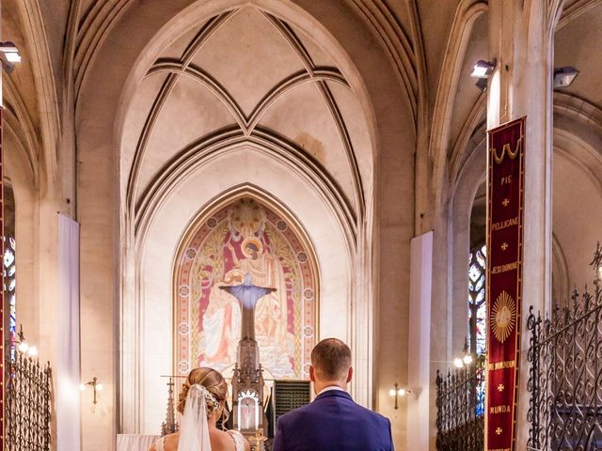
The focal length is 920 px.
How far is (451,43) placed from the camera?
46.3 feet

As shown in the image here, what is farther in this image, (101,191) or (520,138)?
(101,191)

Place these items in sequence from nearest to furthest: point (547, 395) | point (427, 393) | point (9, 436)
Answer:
point (547, 395), point (9, 436), point (427, 393)

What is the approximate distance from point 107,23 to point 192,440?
1148 centimetres

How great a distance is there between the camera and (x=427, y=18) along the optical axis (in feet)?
48.8

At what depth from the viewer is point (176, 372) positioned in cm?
2422

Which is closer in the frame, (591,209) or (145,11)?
(145,11)

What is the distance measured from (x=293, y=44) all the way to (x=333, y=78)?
1154mm

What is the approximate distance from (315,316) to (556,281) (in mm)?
6992

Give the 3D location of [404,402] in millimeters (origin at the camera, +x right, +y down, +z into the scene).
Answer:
(1661, 2834, 14656)

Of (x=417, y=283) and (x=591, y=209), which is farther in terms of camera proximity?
(x=591, y=209)

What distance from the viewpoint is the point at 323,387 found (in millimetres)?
3342

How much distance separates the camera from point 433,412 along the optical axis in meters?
14.4

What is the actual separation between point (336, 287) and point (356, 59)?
404 inches

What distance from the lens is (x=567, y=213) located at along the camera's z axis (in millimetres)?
19641

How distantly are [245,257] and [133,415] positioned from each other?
522 centimetres

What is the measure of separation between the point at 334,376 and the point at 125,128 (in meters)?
18.3

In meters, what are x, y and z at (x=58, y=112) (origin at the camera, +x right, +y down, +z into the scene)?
(-3.79, -1.77, 14.36)

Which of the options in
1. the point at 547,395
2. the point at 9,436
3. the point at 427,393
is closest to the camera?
the point at 547,395

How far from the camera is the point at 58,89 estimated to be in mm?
14438

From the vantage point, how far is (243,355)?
2147cm

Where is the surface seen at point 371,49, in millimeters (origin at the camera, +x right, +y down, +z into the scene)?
(1182, -2975, 15469)

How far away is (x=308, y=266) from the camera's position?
2516cm
